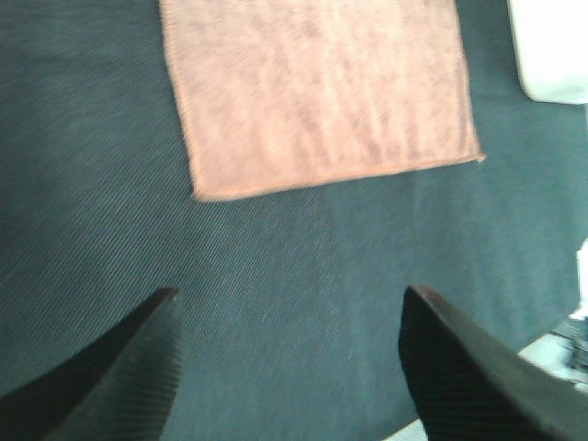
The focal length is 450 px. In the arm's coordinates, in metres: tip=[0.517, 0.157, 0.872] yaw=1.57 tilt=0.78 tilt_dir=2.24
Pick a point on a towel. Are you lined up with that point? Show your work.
Towel: at (322, 91)
Going straight down, the gripper lands at: (113, 279)
Error right in the image: about 0.152 m
Error up in the image: about 0.134 m
Image right, in the arm's axes = (cos(yaw), sin(yaw)) = (cos(1.57), sin(1.57)) = (0.001, 1.000)
Image up, in the arm's axes = (-sin(yaw), cos(yaw)) = (-1.000, 0.001)
Move = error right * image right + error up * image up = 0.152 * (0.001, 1.000) + 0.134 * (-1.000, 0.001) = (-0.134, 0.152) m
Target = tip + move = (0.517, 0.157) + (-0.134, 0.152) = (0.383, 0.309) m
Length of the move = sqrt((-0.134)^2 + 0.152^2) = 0.203 m
Lined up (within 0.02 m)? 0.203 >= 0.02, so no
